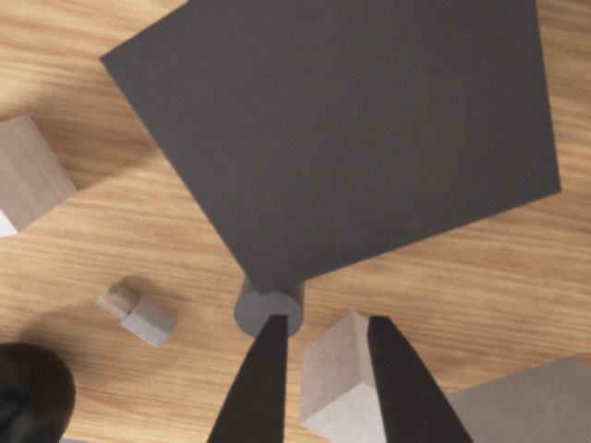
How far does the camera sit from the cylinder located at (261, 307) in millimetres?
129
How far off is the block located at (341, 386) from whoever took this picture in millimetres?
145
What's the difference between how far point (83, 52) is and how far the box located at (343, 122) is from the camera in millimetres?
37
